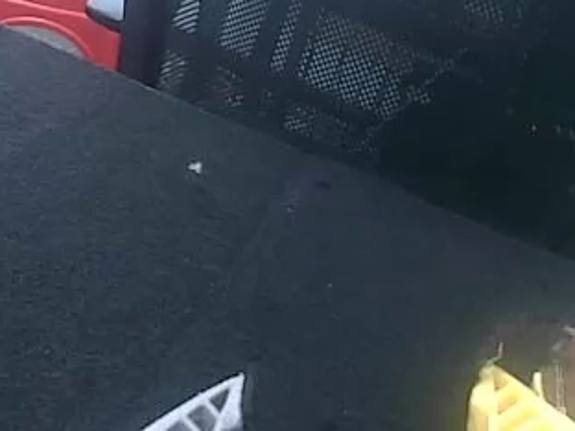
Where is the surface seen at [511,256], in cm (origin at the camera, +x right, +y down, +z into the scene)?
(11.4, 2.1, 41.7)

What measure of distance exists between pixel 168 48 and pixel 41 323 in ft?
1.300

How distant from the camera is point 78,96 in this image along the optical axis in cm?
42.5

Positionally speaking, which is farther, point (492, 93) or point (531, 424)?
point (492, 93)

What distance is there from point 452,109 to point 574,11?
0.363ft

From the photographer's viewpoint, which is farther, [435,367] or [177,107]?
[177,107]

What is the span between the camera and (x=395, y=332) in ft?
1.121

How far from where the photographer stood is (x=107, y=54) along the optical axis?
1.470m

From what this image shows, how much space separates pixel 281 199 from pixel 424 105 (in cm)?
23.0

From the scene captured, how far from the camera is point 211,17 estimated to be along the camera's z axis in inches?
24.19

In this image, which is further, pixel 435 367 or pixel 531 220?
pixel 531 220

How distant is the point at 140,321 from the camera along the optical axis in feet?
1.004

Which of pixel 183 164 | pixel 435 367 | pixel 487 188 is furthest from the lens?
pixel 487 188

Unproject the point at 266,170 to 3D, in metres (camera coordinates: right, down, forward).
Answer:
(-0.010, -0.022, 0.419)

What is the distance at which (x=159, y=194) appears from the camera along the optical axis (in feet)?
1.233

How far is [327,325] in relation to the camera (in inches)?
13.14

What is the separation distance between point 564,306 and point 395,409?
132 millimetres

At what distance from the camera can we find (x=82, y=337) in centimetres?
29.2

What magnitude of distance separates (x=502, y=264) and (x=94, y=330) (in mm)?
208

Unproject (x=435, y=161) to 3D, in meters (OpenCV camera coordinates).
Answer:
(0.111, -0.041, 0.621)

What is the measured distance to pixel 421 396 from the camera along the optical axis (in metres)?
0.314

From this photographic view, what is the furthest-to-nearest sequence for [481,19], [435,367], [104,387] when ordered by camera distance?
[481,19] → [435,367] → [104,387]

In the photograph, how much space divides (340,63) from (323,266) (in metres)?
0.270
